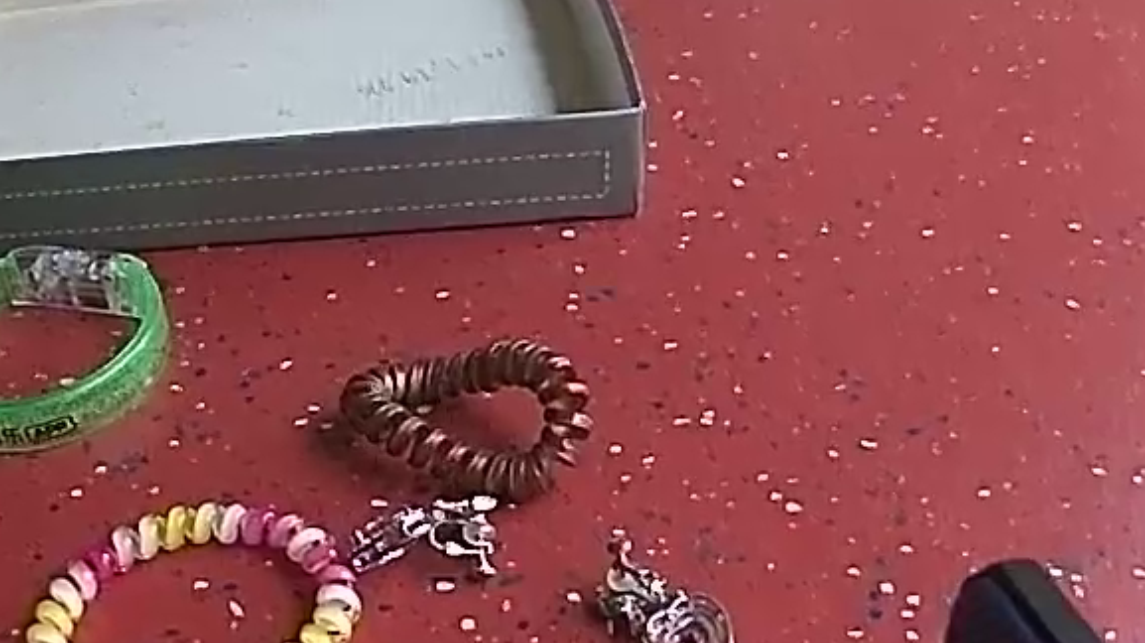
A vertical line starts at the photo's centre and slides sideways. To cross the brown coil before reaching a side edge, which way should it slide, right or left?
Answer: left
Rotating the image by a half turn, which half holds the brown coil, left or right?
Answer: right
